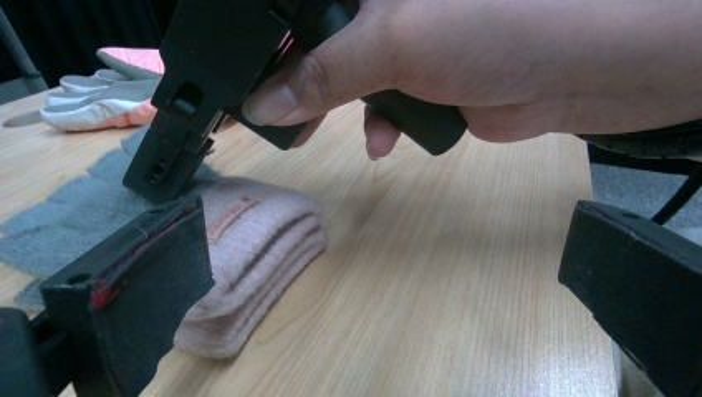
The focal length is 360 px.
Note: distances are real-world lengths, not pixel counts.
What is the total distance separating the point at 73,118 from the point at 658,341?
0.416 m

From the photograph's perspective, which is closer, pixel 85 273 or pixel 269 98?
pixel 85 273

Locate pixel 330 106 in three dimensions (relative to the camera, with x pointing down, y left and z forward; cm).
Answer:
(-3.5, 0.8, 13.5)

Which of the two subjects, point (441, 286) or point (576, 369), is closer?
point (576, 369)

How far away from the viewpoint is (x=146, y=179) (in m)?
0.161

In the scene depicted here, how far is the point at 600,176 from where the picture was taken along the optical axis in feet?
3.455

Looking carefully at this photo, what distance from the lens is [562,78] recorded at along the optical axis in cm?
11.8

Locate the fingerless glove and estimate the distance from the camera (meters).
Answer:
(249, 240), 0.147 meters

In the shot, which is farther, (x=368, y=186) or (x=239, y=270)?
(x=368, y=186)

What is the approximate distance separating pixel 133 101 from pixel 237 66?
10.30 inches

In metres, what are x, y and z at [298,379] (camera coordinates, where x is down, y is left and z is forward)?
(0.067, 0.019, 0.133)

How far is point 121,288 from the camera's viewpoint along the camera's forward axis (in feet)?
0.203

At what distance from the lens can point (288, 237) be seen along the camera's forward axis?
0.164m

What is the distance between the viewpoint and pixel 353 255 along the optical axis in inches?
7.26

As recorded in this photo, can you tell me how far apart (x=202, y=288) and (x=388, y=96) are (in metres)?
0.099

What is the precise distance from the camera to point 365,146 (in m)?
0.280

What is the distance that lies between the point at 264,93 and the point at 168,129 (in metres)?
0.045

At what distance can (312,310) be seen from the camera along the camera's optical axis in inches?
6.23
